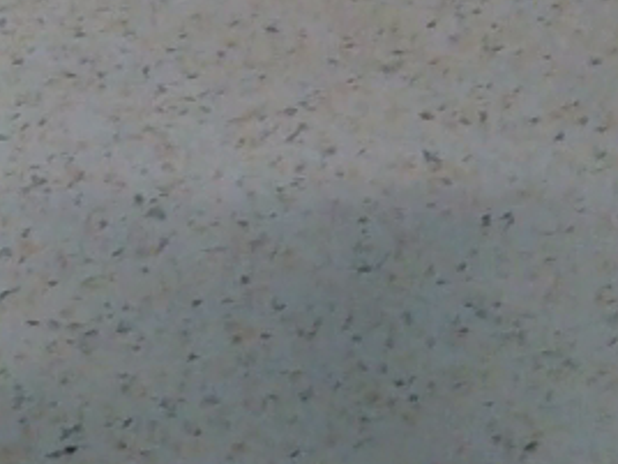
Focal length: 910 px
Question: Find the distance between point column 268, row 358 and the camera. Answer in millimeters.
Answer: 238 millimetres

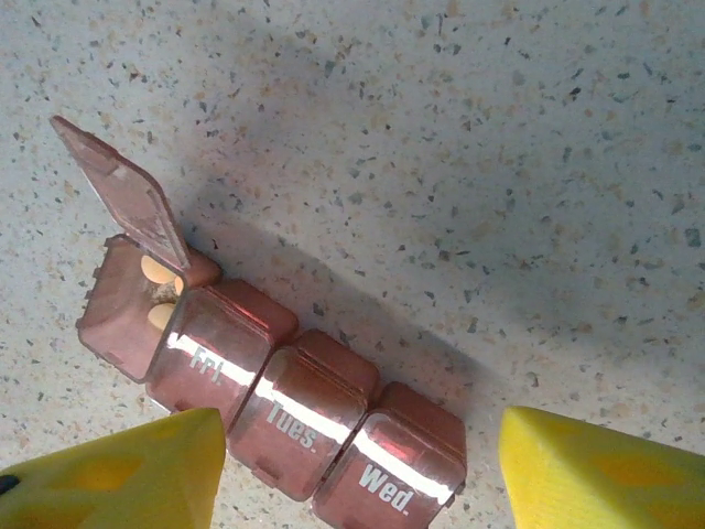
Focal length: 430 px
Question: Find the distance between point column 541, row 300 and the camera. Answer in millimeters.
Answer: 113 millimetres

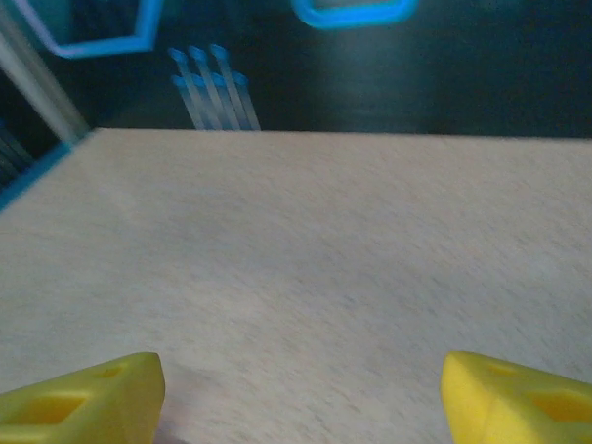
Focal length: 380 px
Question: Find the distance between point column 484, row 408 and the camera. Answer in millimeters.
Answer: 74 millimetres

